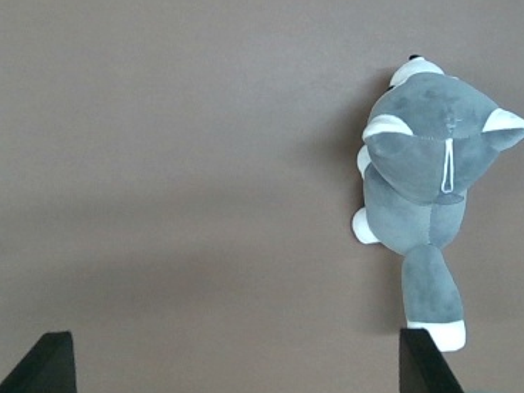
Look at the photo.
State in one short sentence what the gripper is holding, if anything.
The gripper isn't holding anything.
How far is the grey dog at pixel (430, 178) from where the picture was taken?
47.1 cm
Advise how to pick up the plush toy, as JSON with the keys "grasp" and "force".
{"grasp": "around the middle of the body", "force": "gentle"}
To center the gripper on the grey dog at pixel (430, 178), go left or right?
right
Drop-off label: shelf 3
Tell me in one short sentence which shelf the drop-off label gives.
The label gives shelf 3.
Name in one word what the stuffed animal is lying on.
Table
